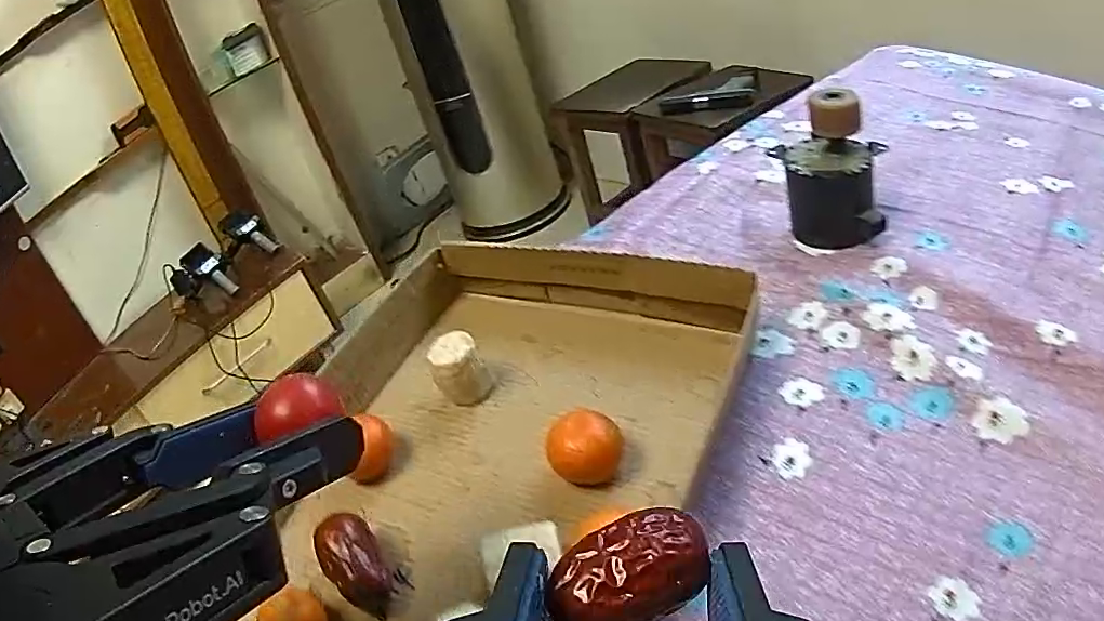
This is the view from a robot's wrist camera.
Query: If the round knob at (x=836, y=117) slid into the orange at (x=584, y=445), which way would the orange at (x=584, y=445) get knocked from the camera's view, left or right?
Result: left
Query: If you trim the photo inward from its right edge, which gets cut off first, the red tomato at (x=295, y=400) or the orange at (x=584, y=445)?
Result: the orange
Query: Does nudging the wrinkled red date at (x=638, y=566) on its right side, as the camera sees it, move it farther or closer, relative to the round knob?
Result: farther
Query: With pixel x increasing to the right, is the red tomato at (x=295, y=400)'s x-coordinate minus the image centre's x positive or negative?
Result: negative
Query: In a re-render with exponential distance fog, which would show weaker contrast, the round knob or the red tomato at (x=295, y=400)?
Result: the round knob
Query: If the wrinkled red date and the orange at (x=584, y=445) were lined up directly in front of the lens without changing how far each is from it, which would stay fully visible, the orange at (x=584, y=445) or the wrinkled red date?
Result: the wrinkled red date
